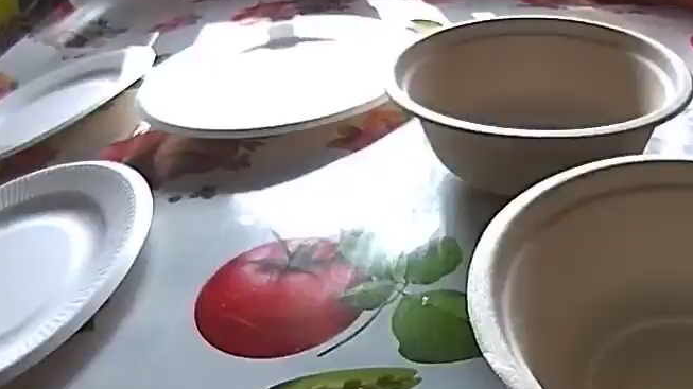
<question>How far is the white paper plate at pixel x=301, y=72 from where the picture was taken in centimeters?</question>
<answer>~40.6 cm.</answer>
